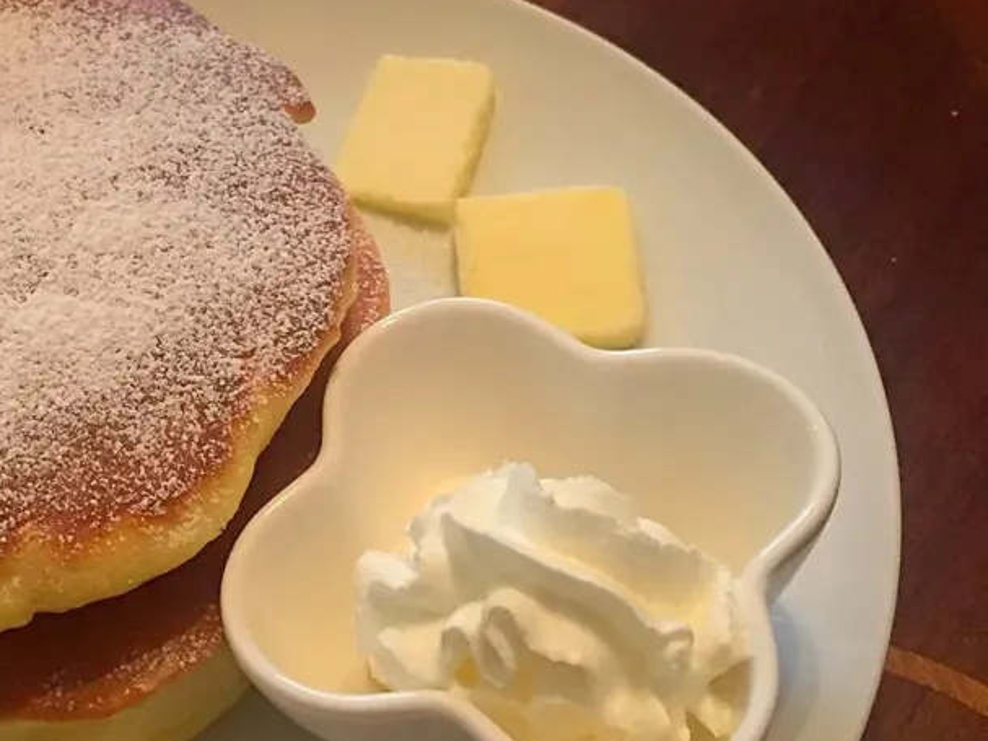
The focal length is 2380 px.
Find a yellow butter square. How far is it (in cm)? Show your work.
Pixel: (557, 259)
Opposite edges: (456, 217), (645, 297)
Size in the image = sqrt((645 - 456)**2 + (297 - 217)**2) = 205 px
Real size ~ 3.4 cm
Depth = focal length * real size / size in the image = 2380 * 3.4 / 205 = 39.5 cm
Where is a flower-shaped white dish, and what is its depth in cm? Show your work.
Pixel: (560, 427)
Opposite edges: (223, 618), (829, 432)
Size in the image = sqrt((829 - 223)**2 + (618 - 432)**2) = 634 px
Real size ~ 9.2 cm
Depth = focal length * real size / size in the image = 2380 * 9.2 / 634 = 34.5 cm
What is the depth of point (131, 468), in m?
0.342
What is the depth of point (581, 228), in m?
0.395
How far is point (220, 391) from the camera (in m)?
0.349
